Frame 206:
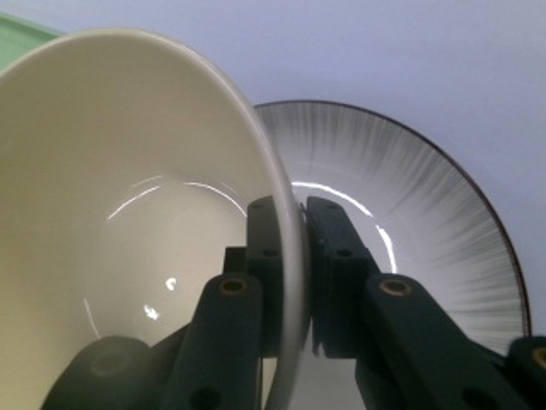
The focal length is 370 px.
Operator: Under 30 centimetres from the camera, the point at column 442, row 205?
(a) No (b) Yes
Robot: (b) Yes
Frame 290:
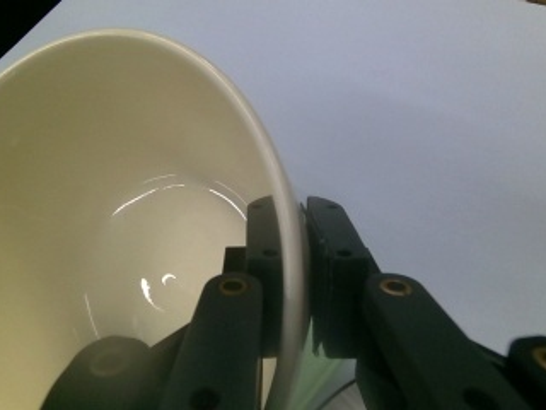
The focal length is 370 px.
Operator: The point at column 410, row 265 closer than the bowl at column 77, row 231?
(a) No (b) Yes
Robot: (a) No
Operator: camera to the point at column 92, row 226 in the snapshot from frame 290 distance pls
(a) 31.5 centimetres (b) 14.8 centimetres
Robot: (b) 14.8 centimetres
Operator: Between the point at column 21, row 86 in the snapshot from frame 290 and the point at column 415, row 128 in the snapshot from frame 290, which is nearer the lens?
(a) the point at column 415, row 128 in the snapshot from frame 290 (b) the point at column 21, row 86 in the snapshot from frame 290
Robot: (b) the point at column 21, row 86 in the snapshot from frame 290
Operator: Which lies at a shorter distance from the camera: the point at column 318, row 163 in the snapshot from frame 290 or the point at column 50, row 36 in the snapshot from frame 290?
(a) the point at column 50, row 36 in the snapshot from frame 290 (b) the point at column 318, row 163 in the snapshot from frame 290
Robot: (b) the point at column 318, row 163 in the snapshot from frame 290
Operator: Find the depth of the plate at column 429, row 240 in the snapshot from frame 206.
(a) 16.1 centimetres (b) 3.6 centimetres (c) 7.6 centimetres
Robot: (a) 16.1 centimetres
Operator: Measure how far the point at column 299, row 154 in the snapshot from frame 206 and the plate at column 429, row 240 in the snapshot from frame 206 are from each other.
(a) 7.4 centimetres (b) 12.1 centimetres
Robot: (a) 7.4 centimetres
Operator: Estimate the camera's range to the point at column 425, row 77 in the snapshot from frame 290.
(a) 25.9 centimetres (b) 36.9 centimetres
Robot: (a) 25.9 centimetres
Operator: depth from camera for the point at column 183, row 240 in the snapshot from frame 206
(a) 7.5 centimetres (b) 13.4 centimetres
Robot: (b) 13.4 centimetres
